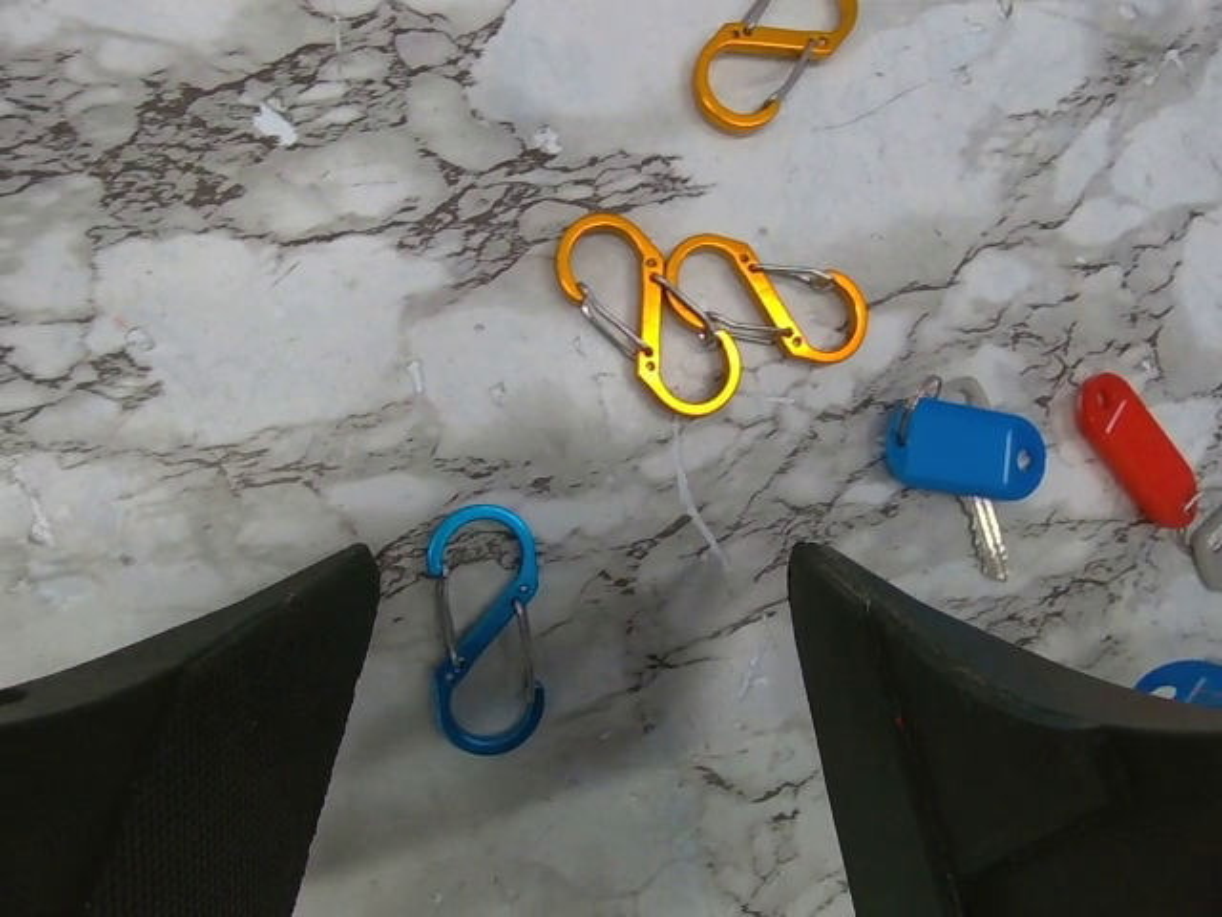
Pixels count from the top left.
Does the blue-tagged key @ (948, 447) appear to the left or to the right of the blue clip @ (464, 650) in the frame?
right
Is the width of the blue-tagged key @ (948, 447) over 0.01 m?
yes
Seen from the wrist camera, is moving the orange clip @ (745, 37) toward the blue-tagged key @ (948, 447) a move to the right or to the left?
right
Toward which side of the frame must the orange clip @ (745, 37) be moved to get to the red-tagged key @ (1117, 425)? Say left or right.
right
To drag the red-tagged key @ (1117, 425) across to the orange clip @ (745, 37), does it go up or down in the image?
up
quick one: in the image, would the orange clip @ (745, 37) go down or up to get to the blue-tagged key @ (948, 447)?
down
